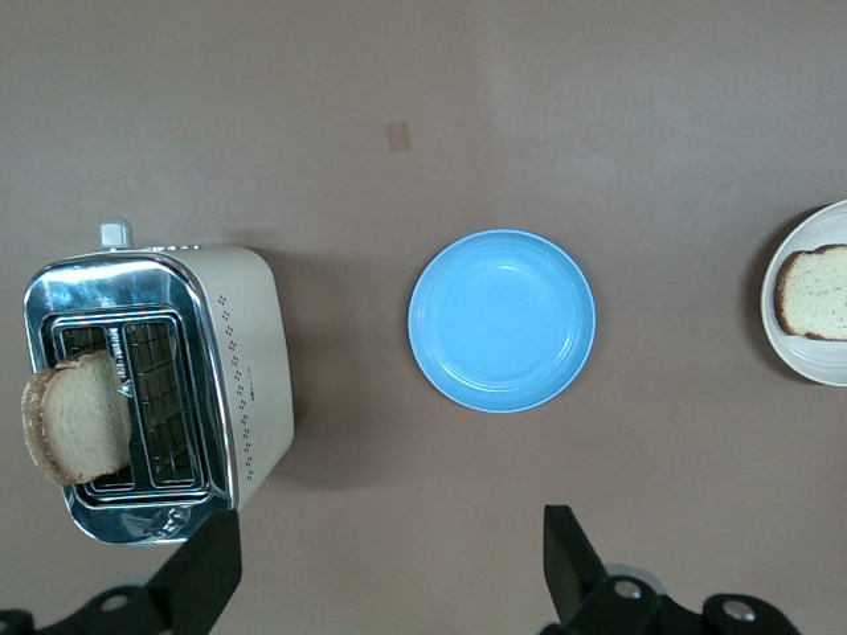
Input: Lit by the same flash from equal distance, which of the bread seen at (77, 426) or the blue plate seen at (500, 310) would block more of the light?
Output: The blue plate
Input: If someone subtracted the length of the bread seen at (77, 426) from the length of the blue plate seen at (500, 310) and got a positive number, did they make an error?
Output: No
Input: In standard image coordinates, where y grows downward, which of the cream-and-chrome toaster seen at (187, 318) or the bread seen at (77, 426) has the smaller y value?
Output: The cream-and-chrome toaster
